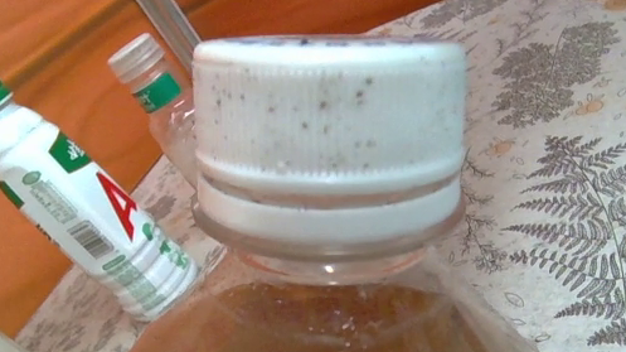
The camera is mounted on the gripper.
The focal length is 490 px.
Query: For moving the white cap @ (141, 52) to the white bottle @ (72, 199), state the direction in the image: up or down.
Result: down
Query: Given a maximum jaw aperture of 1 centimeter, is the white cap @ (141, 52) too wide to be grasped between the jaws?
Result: Yes.
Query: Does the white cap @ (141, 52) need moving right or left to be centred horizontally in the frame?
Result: right
